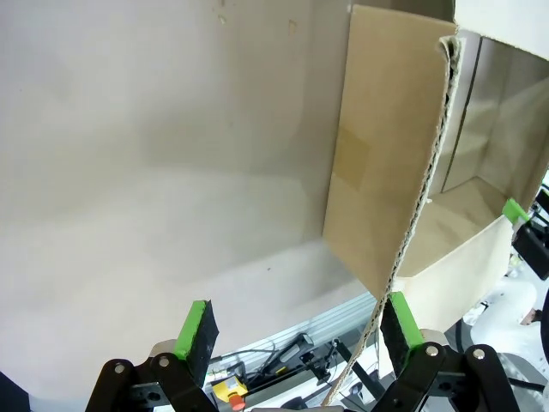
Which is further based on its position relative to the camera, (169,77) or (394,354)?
(169,77)

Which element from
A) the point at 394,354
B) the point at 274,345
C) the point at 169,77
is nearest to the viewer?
the point at 394,354

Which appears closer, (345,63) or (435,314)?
(345,63)

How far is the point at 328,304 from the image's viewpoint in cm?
47.5

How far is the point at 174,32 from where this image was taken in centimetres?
16.7

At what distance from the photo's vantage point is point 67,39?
13.5 cm

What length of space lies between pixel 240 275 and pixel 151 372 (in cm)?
24.3

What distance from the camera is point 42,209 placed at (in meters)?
0.184

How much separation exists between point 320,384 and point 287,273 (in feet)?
2.238

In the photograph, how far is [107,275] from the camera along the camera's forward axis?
9.66 inches

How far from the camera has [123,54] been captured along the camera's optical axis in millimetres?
159

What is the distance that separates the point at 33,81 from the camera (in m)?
0.137

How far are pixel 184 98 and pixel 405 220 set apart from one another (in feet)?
0.595

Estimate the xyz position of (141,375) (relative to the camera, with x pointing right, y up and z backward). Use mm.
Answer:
(-45, -56, -88)

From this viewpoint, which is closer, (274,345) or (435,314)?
(435,314)

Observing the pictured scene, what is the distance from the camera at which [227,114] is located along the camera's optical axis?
22.0cm

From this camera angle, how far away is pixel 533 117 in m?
0.338

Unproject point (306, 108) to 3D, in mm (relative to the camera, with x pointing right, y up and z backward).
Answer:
(27, 85, -249)

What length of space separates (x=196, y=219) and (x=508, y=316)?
2.609 feet

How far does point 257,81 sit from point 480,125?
0.378 metres

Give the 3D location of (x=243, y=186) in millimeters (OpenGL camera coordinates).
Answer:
(-27, 20, -265)

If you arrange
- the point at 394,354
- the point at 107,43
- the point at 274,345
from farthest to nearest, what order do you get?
the point at 274,345 > the point at 107,43 > the point at 394,354

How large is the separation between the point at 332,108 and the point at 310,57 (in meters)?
0.054
